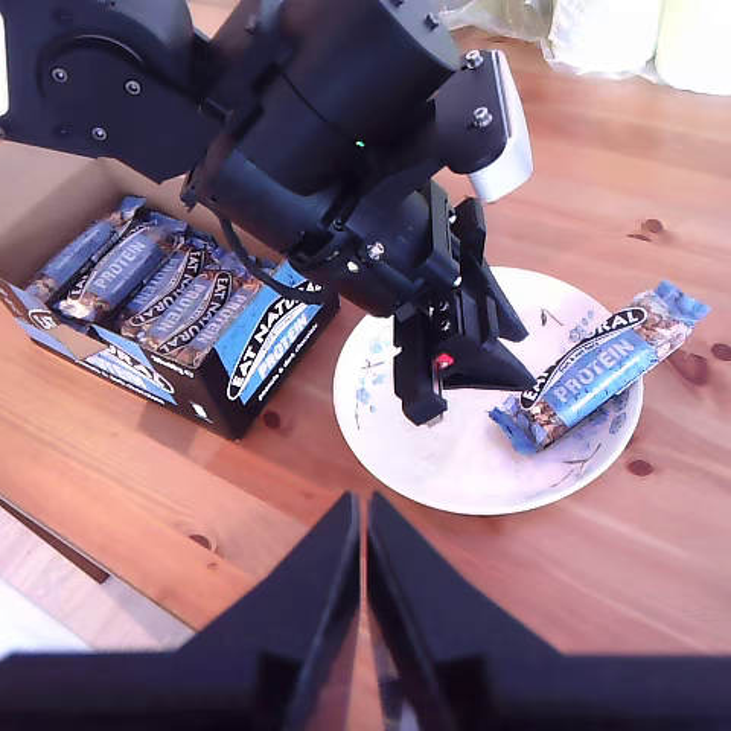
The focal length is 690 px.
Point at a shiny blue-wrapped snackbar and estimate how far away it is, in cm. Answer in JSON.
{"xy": [637, 338], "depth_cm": 41.2}
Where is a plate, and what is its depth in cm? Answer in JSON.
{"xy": [454, 465], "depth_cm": 44.0}
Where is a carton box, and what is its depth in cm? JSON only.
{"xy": [25, 201], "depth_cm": 54.7}
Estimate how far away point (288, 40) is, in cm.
23.8
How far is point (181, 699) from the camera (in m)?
0.053
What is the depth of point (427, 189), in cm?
32.4
